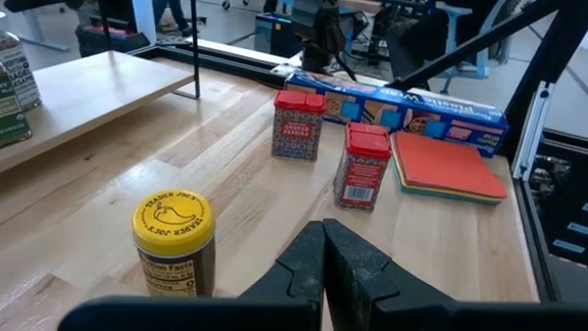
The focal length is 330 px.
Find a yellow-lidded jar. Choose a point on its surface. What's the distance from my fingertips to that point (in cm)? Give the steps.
Where the fingertips would meet: pixel (318, 236), depth ≈ 11.0 cm
Yellow-lidded jar: pixel (172, 242), depth ≈ 18.9 cm
Forward = object depth - fingertip depth = 18.9 - 11.0 = 7.9 cm
Right of the fingertips ≈ -7.7 cm
Down from the fingertips ≈ 1.8 cm
Total distance = √(forward² + right² + down²) = √(7.9² + (-7.7)² + 1.8²) = 11.2 cm
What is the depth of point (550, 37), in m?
0.480
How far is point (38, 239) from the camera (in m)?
0.309
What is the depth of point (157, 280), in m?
0.204
